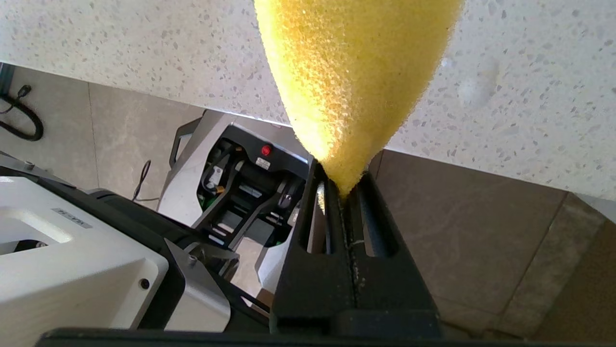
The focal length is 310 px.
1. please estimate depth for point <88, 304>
24.5 centimetres.
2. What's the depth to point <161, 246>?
33.7 centimetres.
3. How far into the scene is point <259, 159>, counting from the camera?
92.8 centimetres.
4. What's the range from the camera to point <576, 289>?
97.1 centimetres.
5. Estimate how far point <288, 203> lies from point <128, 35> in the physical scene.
82.9 centimetres.
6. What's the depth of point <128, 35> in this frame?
22.2 centimetres.
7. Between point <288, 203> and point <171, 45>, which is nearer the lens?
Point <171, 45>.
